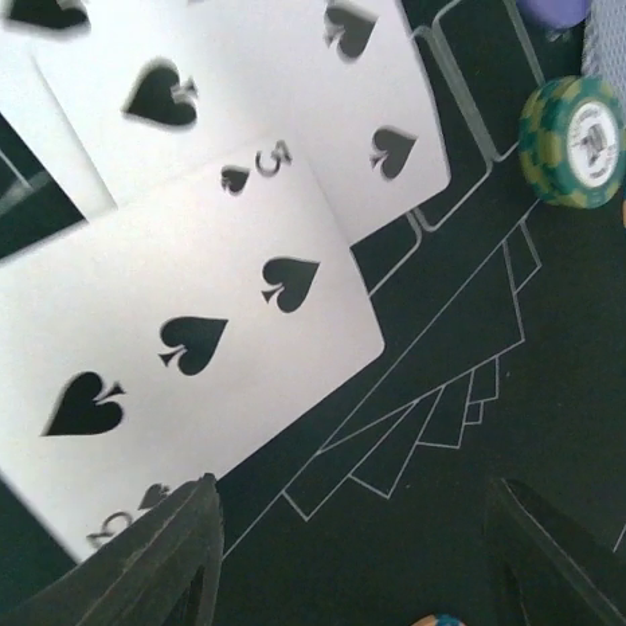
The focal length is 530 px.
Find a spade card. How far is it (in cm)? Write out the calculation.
Position in the image: (130, 355)
Endpoints: (90, 223), (213, 472)
Size in the image = √((213 − 90)² + (472 − 223)²) = 278 px
Physical size ≈ 5.9 cm
Distance = focal length × physical size / size in the image = 530 × 5.9 / 278 = 11.2 cm
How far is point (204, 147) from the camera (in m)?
0.11
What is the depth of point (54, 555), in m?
0.10
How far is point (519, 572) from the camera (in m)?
0.08
